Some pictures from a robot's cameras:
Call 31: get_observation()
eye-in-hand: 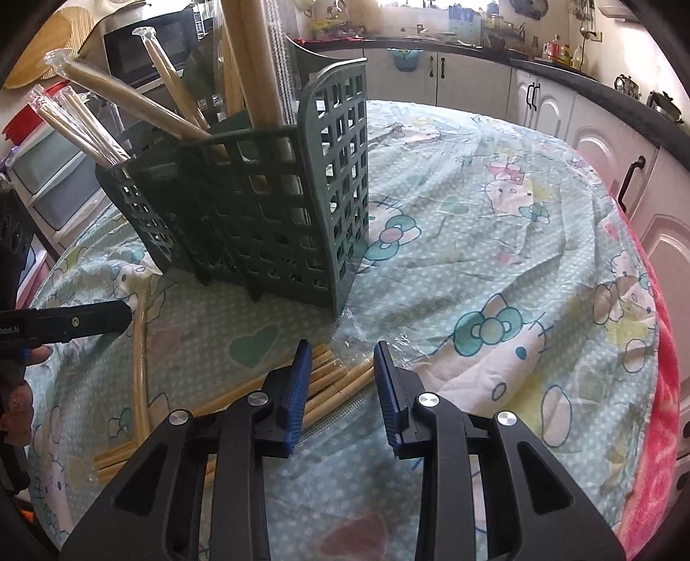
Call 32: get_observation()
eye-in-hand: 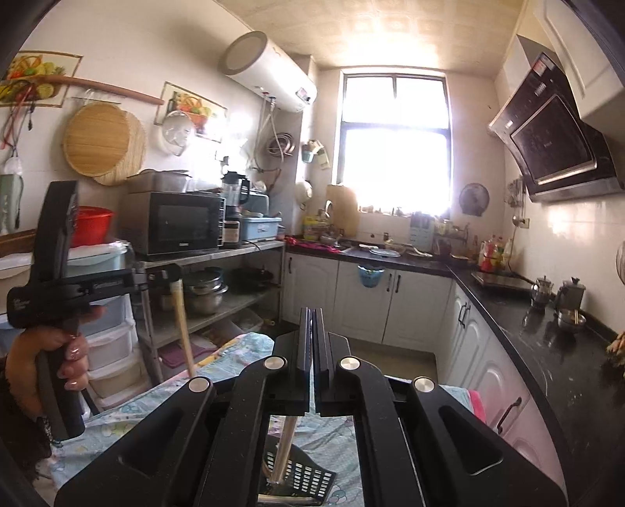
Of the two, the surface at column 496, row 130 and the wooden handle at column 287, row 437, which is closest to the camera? the wooden handle at column 287, row 437
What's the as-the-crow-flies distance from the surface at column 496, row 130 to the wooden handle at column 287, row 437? 1793 millimeters
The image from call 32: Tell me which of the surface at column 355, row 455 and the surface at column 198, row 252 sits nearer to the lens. the surface at column 355, row 455
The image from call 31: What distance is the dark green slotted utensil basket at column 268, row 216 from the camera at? 104 millimeters
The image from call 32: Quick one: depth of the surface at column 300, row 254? 1818 millimeters
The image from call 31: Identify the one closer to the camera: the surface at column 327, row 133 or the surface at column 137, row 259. the surface at column 327, row 133
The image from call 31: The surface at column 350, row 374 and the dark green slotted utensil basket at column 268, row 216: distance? 83 millimeters
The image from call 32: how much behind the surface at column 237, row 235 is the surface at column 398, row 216 710 millimeters
